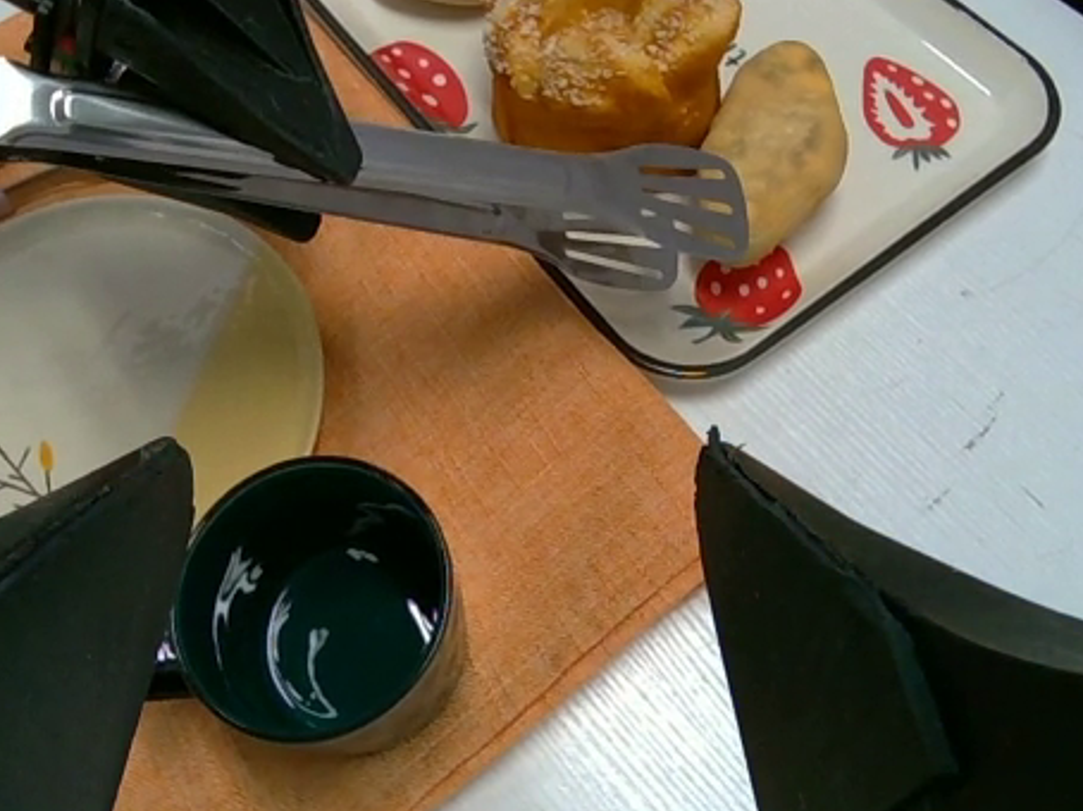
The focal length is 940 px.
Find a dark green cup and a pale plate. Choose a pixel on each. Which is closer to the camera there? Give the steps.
Dark green cup: at (311, 599), depth ≈ 35.6 cm
Pale plate: at (79, 373), depth ≈ 40.8 cm
Depths: 35.6 < 40.8
Closer to the camera: dark green cup
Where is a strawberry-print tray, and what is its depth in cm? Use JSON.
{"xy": [960, 46], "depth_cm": 47.2}
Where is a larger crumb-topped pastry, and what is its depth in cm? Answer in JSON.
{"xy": [607, 13], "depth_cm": 42.0}
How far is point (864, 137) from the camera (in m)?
0.452
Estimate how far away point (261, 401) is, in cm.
39.6
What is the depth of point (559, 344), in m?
0.391
